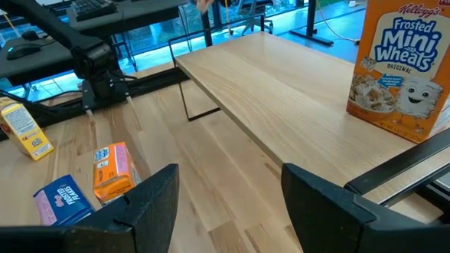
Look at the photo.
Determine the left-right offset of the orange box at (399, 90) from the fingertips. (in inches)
5.7 inches right.
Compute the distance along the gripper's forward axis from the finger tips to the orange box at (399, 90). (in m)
0.105 metres.
